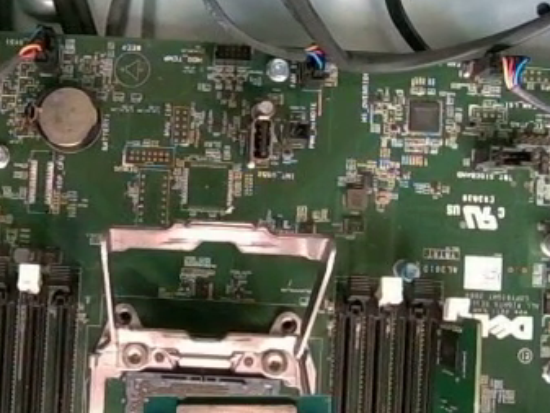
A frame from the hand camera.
point (253, 289) depth: 22.1 centimetres
range to point (428, 337): 22.2 centimetres
point (211, 141) range from camera: 22.3 centimetres
viewer distance to point (191, 348): 20.9 centimetres
measured depth of point (431, 216): 23.2 centimetres
distance camera to point (239, 355): 21.2 centimetres
true distance point (191, 348) to point (431, 216): 9.4 centimetres
estimated depth of point (431, 157): 23.4 centimetres
